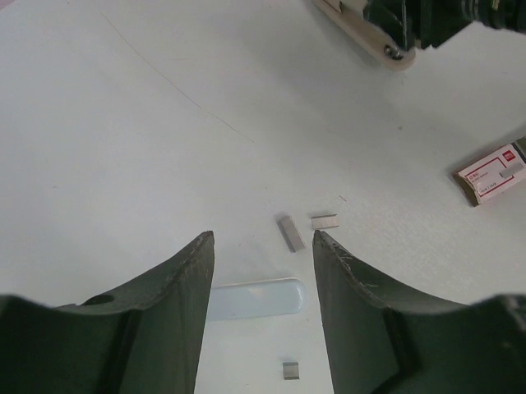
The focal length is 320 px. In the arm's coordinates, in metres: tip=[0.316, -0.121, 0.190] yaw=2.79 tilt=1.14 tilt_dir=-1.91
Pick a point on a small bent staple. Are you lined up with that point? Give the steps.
Small bent staple: pixel (329, 221)
Where the gripper would land if lowered straight down: (270, 262)
Offset right in the image ≈ 0.062 m
Offset up in the image ≈ 0.041 m
Image right, in the arm's axes = (cos(yaw), sin(yaw)) = (cos(2.79), sin(2.79)) = (-0.939, 0.344)
Image up, in the arm's axes = (-sin(yaw), cos(yaw)) = (-0.344, -0.939)
Move = offset right × image right + offset up × image up = 0.062 × (-0.939, 0.344) + 0.041 × (-0.344, -0.939) = (-0.072, -0.017) m
New position = tip + move = (0.316, -0.121) + (-0.072, -0.017) = (0.244, -0.138) m
Length of the move = √((-0.072)² + (-0.017)²) = 0.074 m
Lined up (within 0.02 m)? 0.074 ≥ 0.02, so no
